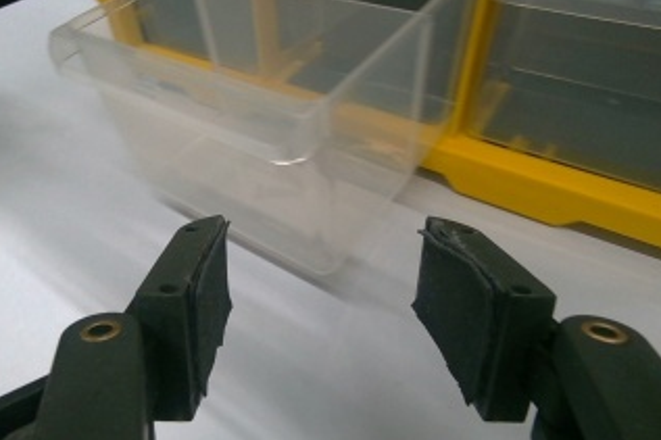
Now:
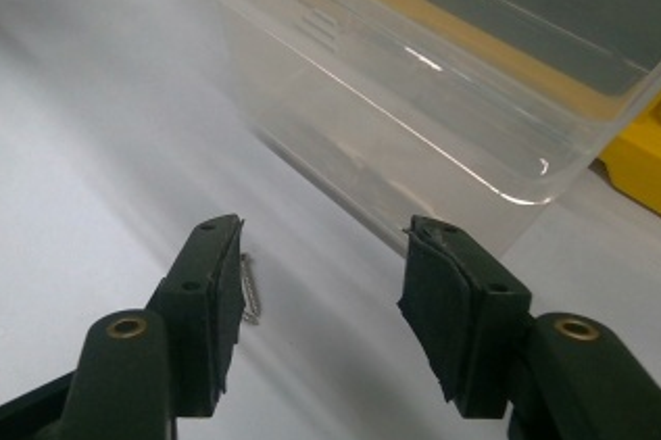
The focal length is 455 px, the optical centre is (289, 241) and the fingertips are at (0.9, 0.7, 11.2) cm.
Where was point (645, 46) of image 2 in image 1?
[434, 83]
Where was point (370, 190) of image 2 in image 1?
[263, 228]
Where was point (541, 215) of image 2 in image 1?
[388, 216]
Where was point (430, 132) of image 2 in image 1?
[305, 176]
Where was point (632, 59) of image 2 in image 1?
[429, 93]
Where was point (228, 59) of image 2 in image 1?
[124, 144]
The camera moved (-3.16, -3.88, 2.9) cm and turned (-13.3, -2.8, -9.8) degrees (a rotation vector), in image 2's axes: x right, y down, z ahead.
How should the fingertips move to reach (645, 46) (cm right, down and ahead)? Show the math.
Same point in image 1: (434, 83)
Lens distortion: small
Corrected for the turn = (434, 83) rotated by (13.3, 2.8, 9.8) degrees = (515, -18)
Shift in x = 515 − 645 = -130 px
Pixels from centre = 515 − 289 = 226 px
Depth = (focal length × move right − pixels from centre × move ahead) ÷ shift = (455 × (-3.16) − 226 × 2.9) ÷ (-130) = (-1437.8 − 655.4) ÷ (-130) = -2093.2 ÷ (-130) = 16.1 cm
Right of the camera = (x − centre x) × depth ÷ focal length = (645 − 289) × 16.1 ÷ 455 = 12.6 cm
Down from the camera = (y − centre y) × depth ÷ focal length = (46 − 241) × 16.1 ÷ 455 = -6.9 cm
From the fingertips = (right, down, depth) − fingertips = (12.6, -6.9, 16.1) − (0.9, 0.7, 11.2) = (11.7, -7.6, 4.9) cm
Would closing now pinch that exact spot? no
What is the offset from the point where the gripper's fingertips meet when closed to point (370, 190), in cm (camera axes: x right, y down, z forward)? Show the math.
Same point in image 1: (263, 228)
Lens distortion: small
Corrected for the turn = (263, 228) rotated by (13.3, 2.8, 9.8) degrees = (297, 118)
Shift in x = 297 − 370 = -73 px
Pixels from centre = 297 − 289 = 8 px
Depth = (focal length × move right − pixels from centre × move ahead) ÷ shift = (455 × (-3.16) − 8 × 2.9) ÷ (-73) = (-1437.8 − 23.2) ÷ (-73) = -1461 ÷ (-73) = 20.0 cm
Right of the camera = (x − centre x) × depth ÷ focal length = (370 − 289) × 20.0 ÷ 455 = 3.6 cm
Down from the camera = (y − centre y) × depth ÷ focal length = (190 − 241) × 20.0 ÷ 455 = -2.2 cm
From the fingertips = (right, down, depth) − fingertips = (3.6, -2.2, 20.0) − (0.9, 0.7, 11.2) = (2.7, -2.9, 8.8) cm
Would closing now pinch that exact spot? no
